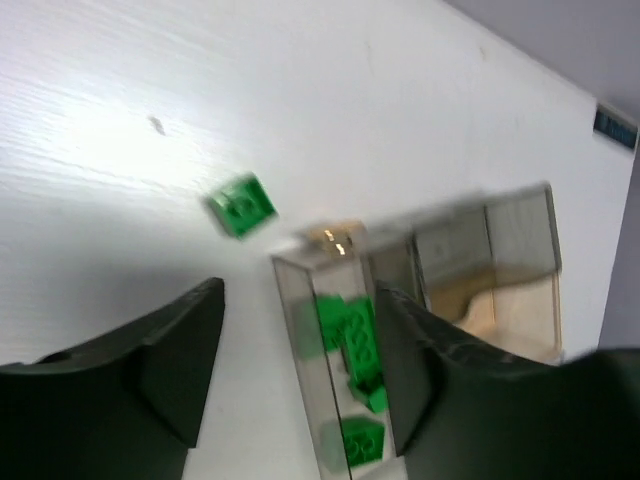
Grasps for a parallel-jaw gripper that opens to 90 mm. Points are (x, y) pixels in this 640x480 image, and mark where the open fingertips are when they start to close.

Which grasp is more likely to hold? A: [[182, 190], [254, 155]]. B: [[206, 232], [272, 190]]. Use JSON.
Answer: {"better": "B", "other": "slips"}

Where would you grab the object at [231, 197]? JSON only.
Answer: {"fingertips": [[203, 226], [270, 186]]}

